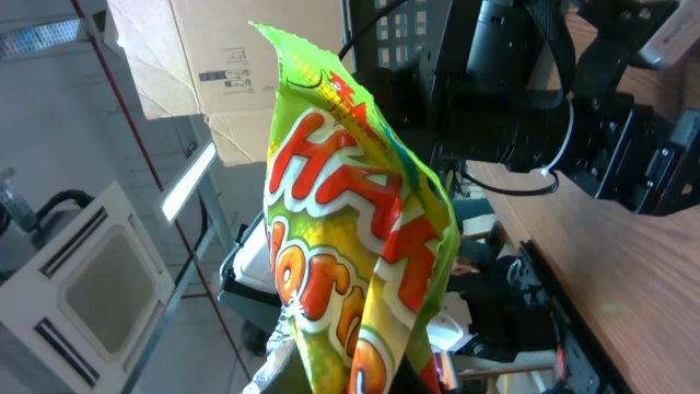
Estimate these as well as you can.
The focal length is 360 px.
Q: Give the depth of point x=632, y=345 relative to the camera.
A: 37.0 centimeters.
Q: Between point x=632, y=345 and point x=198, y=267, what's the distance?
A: Looks like 348.7 centimeters.
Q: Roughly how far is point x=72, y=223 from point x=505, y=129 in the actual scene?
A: Roughly 261.3 centimeters.
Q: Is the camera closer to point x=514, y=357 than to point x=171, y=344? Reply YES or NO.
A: YES
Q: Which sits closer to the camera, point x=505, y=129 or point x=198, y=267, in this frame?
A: It's point x=505, y=129.
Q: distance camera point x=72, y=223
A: Point x=72, y=223 sits about 214.6 centimeters away.
